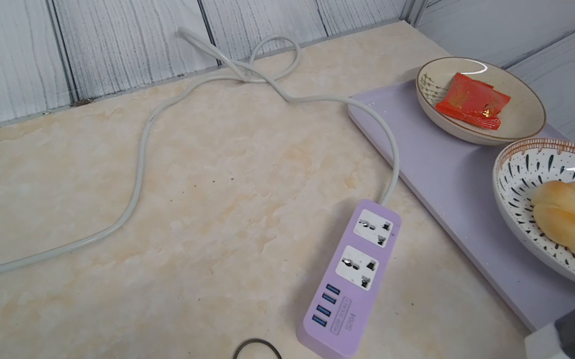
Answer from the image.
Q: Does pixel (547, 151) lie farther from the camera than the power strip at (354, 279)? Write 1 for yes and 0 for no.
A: 1
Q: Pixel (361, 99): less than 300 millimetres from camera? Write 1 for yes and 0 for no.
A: 0
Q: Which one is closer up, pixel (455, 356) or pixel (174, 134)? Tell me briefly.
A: It looks like pixel (455, 356) is nearer.
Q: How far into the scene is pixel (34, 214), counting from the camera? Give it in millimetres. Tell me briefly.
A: Depth: 287 millimetres.
